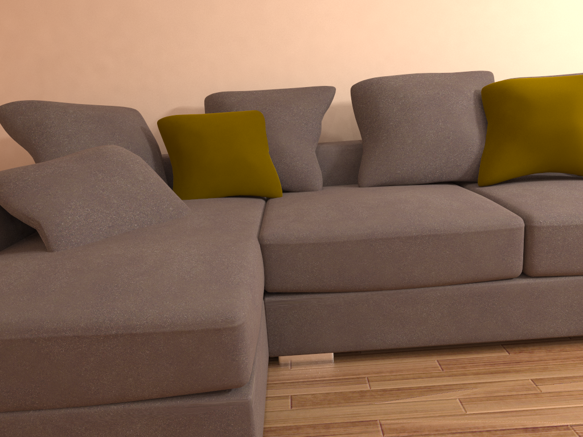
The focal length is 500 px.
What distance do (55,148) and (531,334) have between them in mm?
2179

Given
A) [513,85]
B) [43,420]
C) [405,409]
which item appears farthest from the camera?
[513,85]

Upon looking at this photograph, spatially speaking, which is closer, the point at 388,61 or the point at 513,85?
the point at 513,85

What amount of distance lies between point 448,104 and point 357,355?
1.33m

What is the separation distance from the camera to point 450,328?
6.42 feet

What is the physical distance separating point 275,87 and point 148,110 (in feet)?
2.66

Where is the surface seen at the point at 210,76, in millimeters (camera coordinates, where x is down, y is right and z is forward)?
(-879, -502, 3123)

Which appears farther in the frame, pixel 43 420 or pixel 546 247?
pixel 546 247

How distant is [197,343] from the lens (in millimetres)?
1258

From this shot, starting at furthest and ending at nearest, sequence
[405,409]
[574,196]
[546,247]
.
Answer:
[574,196]
[546,247]
[405,409]

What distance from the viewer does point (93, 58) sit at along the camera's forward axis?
309cm

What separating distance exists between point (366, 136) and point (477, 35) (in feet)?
3.56

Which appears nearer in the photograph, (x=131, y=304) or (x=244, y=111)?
(x=131, y=304)

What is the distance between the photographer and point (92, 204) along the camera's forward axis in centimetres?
185

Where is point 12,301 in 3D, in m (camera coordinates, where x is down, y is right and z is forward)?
(0.22, -0.74, 1.35)

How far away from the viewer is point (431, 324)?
76.8 inches

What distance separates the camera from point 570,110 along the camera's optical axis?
225 centimetres

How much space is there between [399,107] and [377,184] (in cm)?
41

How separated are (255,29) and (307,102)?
26.3 inches

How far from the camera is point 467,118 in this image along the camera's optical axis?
2.51 meters

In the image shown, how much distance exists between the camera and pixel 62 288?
140cm

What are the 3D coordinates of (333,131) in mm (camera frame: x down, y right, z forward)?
(-552, 269, 3208)

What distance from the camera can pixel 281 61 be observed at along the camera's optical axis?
3.10 m
